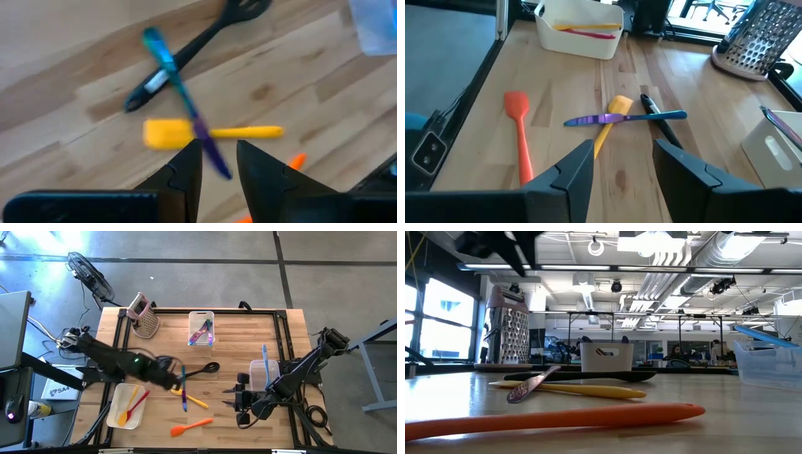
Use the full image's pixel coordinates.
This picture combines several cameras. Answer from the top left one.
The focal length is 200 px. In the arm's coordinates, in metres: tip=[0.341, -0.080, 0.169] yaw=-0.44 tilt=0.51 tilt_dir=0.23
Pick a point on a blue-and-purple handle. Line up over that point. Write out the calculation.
Blue-and-purple handle: pixel (191, 108)
Going straight down, the gripper lands at: (158, 124)
Offset right in the image ~ 0.040 m
Offset up in the image ~ 0.020 m
Image right, in the arm's axes = (cos(yaw), sin(yaw)) = (cos(-0.44), sin(-0.44)) = (0.905, -0.426)
Image up, in the arm's axes = (-sin(yaw), cos(yaw)) = (0.426, 0.905)
Move = offset right * image right + offset up * image up = 0.040 * (0.905, -0.426) + 0.020 * (0.426, 0.905) = (0.045, 0.001) m
Goal = tip + move = (0.341, -0.080) + (0.045, 0.001) = (0.386, -0.079) m
Length of the move = sqrt(0.045**2 + 0.001**2) = 0.045 m
Lined up already (within 0.02 m)? 0.045 >= 0.02, so no
